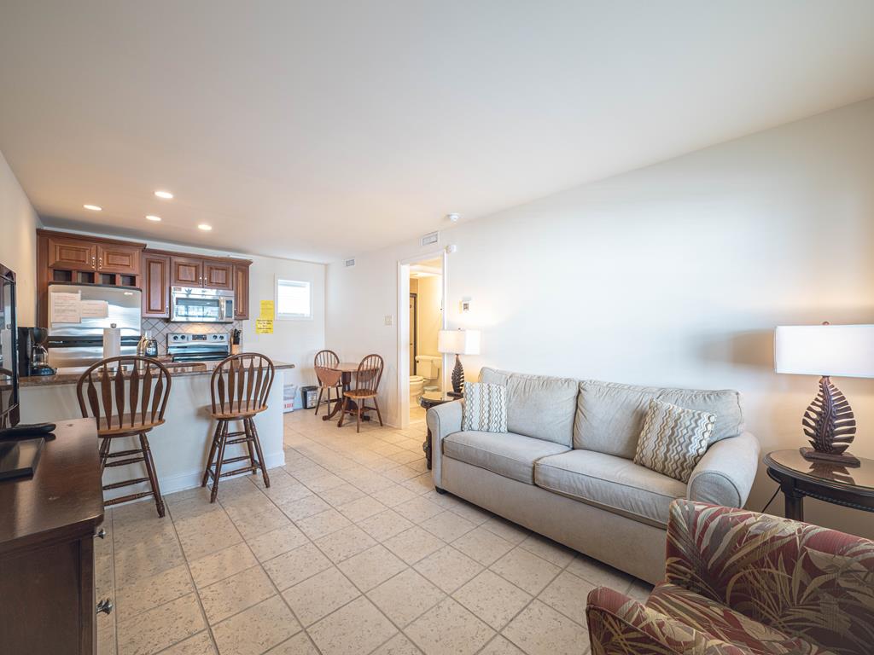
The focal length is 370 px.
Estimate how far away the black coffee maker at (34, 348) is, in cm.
263.9
